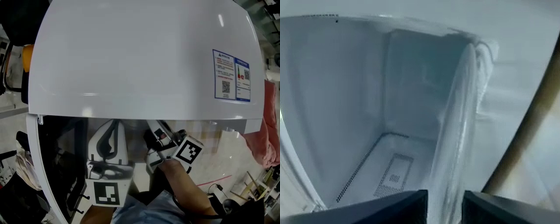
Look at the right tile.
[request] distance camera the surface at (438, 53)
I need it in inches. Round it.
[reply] 12
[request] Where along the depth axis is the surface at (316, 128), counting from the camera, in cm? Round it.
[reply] 20
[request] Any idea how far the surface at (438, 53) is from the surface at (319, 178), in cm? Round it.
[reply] 32
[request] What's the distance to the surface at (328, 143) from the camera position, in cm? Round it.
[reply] 23
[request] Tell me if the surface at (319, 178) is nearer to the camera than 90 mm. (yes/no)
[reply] no
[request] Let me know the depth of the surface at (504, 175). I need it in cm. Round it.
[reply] 11
